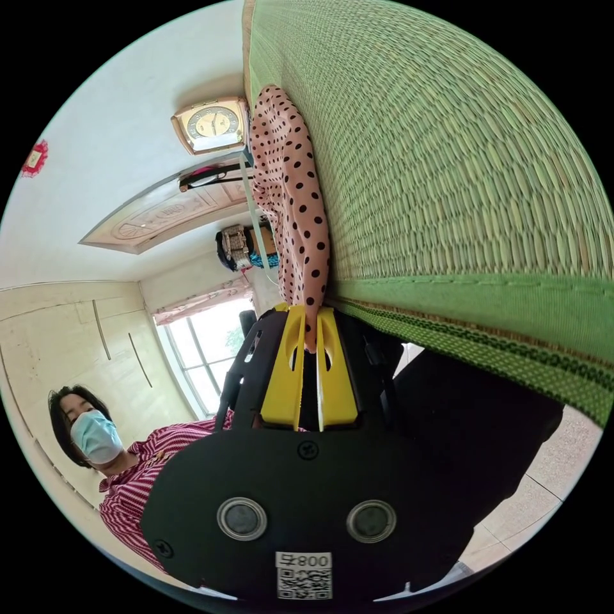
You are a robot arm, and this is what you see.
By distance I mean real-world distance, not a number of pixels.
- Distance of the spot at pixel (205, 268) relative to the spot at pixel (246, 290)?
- 84 cm
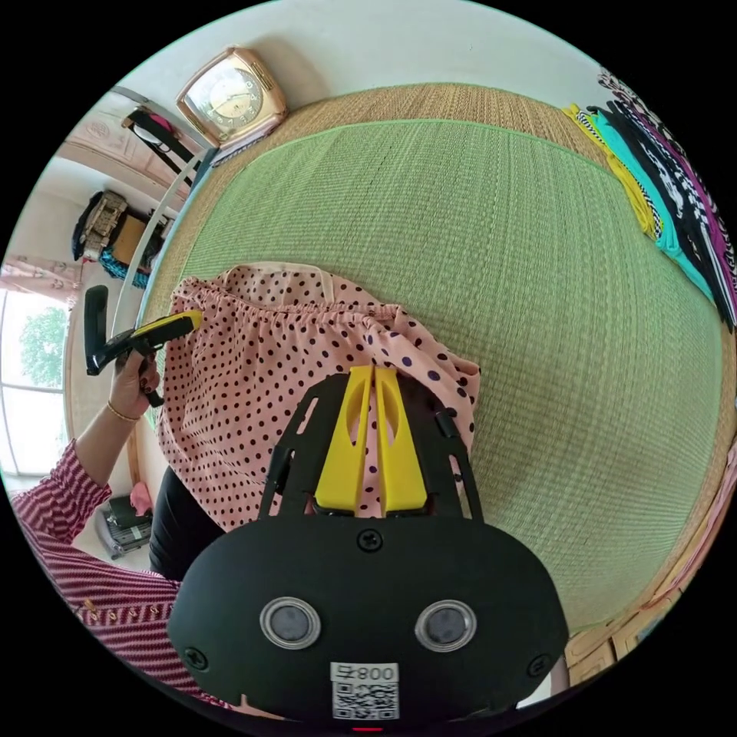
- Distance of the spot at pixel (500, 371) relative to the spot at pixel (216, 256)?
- 49 cm
